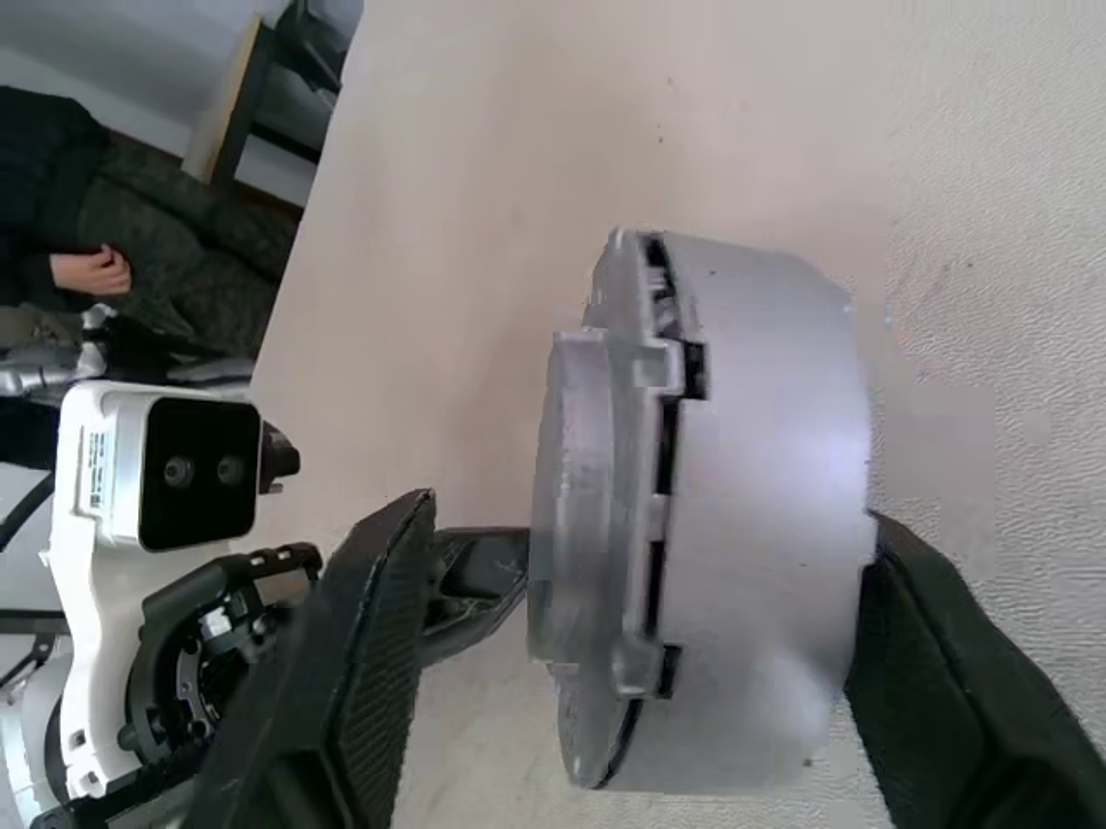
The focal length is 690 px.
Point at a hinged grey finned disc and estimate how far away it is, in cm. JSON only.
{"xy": [704, 536], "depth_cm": 7.7}
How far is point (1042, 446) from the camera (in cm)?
11.1
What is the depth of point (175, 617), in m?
0.170
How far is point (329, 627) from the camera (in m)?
0.072
